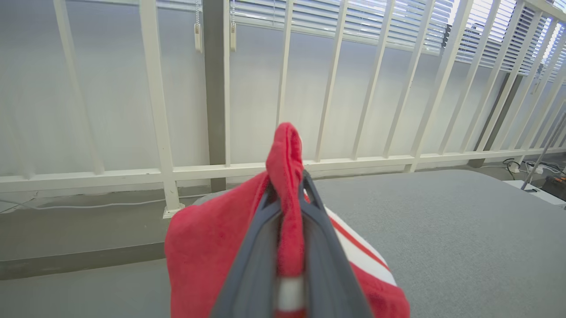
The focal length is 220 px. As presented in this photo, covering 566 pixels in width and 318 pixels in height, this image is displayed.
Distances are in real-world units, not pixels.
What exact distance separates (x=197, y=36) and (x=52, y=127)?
2.238 ft

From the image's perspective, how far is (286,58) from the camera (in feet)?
2.396

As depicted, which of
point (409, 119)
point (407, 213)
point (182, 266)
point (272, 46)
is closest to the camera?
point (182, 266)

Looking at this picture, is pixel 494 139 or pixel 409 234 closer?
pixel 409 234

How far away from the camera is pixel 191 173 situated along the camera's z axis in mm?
780

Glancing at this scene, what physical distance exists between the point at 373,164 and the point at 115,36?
1.175 m

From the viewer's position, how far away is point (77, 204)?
824mm

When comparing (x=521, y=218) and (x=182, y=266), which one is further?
(x=521, y=218)

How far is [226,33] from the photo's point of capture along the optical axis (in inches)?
25.19

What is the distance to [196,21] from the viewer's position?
671 millimetres

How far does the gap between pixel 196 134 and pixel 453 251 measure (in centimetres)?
97.3

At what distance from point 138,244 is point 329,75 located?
0.879m

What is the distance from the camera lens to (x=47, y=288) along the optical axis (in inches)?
22.81

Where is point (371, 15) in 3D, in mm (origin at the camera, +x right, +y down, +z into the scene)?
(337, -538, 799)

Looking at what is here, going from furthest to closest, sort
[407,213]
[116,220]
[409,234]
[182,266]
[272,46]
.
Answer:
[272,46]
[116,220]
[407,213]
[409,234]
[182,266]

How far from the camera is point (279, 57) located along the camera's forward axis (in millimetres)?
945

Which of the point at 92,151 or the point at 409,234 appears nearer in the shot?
the point at 409,234

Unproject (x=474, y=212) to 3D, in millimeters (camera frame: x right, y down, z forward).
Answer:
(433, 123, 473)

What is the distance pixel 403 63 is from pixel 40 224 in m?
1.595

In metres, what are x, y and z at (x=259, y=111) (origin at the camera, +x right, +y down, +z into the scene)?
(-0.107, -0.221, 1.034)

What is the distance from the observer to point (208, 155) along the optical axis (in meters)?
1.050

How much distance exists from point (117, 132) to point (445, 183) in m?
1.193

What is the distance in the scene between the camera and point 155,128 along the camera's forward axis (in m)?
0.682
